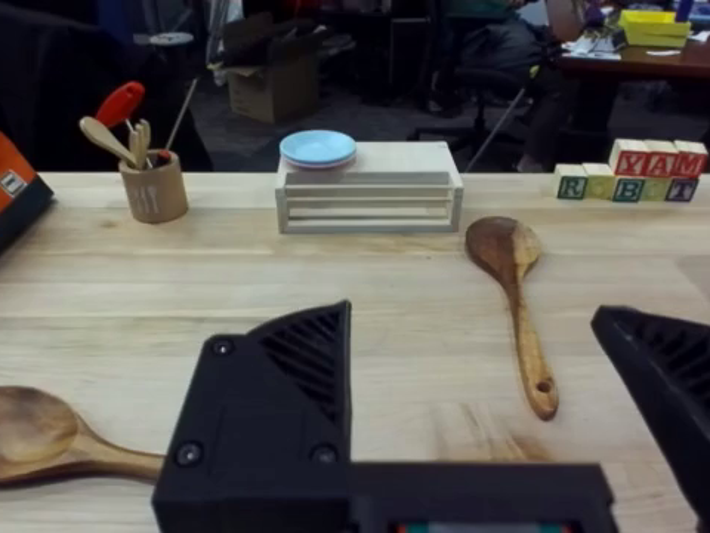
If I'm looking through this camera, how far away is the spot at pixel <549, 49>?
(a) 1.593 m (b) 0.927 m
a
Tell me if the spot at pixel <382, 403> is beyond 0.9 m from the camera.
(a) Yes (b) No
b
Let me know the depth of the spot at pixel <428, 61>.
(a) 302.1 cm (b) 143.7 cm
a
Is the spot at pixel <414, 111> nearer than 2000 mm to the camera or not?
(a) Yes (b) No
b
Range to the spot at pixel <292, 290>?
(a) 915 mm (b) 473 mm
b
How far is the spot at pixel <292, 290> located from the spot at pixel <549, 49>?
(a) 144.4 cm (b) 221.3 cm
a
